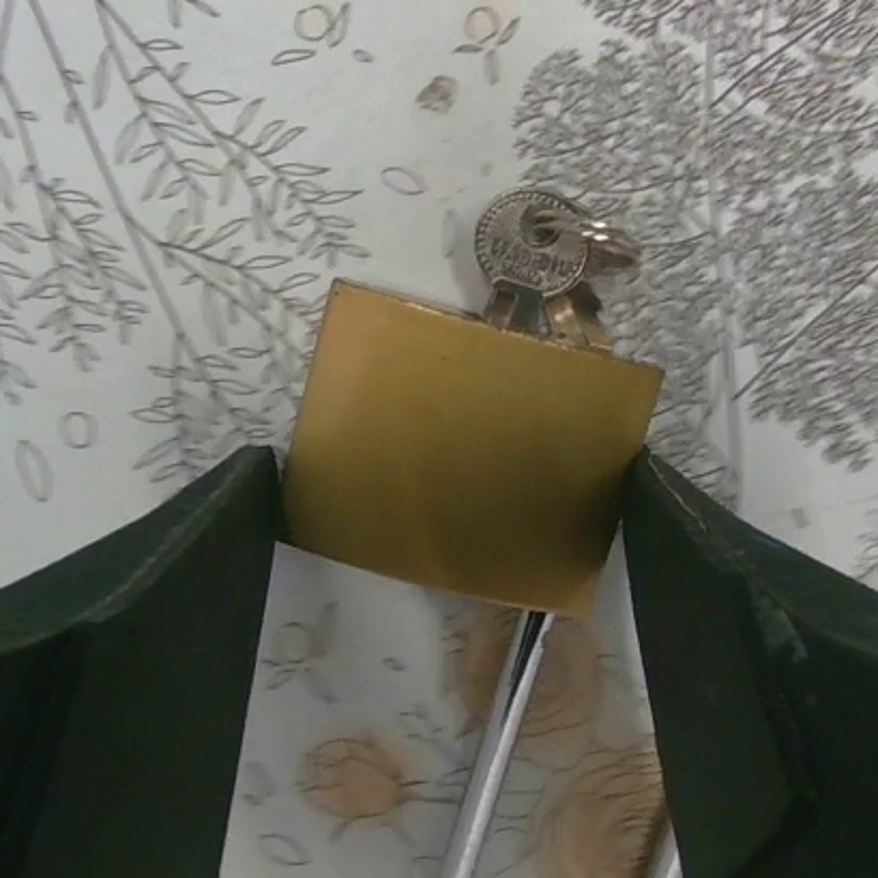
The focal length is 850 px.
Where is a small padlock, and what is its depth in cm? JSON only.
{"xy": [464, 447], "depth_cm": 13.9}
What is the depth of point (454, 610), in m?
0.156
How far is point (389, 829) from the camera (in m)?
0.161
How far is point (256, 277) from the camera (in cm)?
14.7
